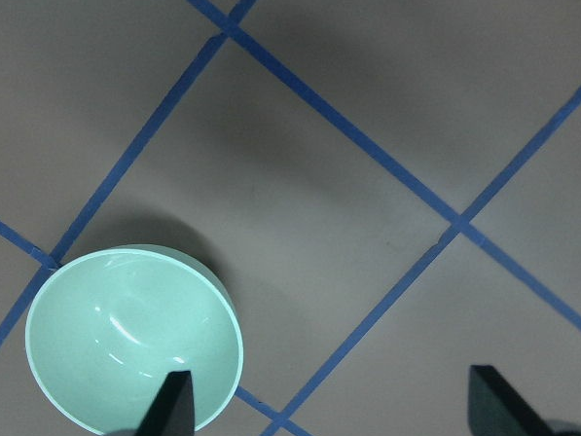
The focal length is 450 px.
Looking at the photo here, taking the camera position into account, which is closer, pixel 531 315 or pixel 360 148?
pixel 360 148

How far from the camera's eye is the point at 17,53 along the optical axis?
0.325 m

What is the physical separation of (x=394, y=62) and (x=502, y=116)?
3.64 inches

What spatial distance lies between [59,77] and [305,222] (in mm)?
210

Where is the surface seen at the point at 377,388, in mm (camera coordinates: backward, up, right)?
(-389, -147, 75)

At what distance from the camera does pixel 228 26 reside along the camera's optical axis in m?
0.323

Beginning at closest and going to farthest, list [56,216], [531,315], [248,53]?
1. [248,53]
2. [56,216]
3. [531,315]

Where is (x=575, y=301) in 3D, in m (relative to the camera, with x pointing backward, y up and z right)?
(-0.374, -0.069, 0.238)

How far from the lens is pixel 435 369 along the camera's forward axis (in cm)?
38.6

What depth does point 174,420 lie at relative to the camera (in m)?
0.123

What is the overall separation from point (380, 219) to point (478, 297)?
0.352ft

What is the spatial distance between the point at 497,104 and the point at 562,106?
0.162 ft

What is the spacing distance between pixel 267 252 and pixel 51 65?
0.211 meters

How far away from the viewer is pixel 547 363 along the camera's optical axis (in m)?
0.386

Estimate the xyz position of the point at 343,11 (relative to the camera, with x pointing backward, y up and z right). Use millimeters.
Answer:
(-323, 148, 38)

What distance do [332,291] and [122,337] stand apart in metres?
0.172

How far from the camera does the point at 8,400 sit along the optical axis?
38.6 centimetres

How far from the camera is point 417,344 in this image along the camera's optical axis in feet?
1.249

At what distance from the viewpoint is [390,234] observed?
14.16 inches

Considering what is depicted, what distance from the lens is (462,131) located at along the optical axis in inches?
13.50

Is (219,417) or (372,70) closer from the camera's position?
(372,70)

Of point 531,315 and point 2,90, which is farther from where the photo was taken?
point 531,315

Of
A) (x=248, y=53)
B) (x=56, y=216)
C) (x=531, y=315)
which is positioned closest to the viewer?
(x=248, y=53)
